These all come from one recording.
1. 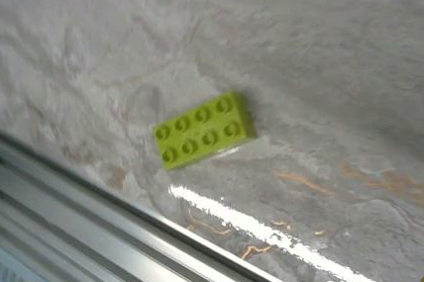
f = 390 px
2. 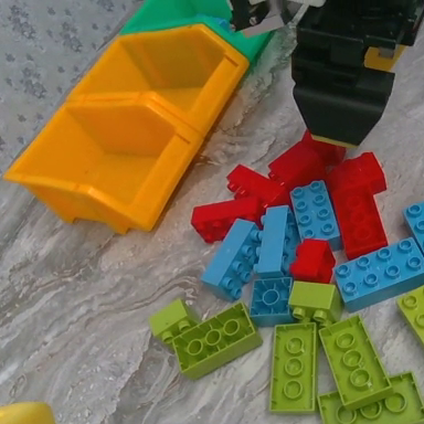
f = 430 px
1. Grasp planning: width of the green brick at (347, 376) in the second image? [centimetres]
About 3.1 centimeters, judging by the image.
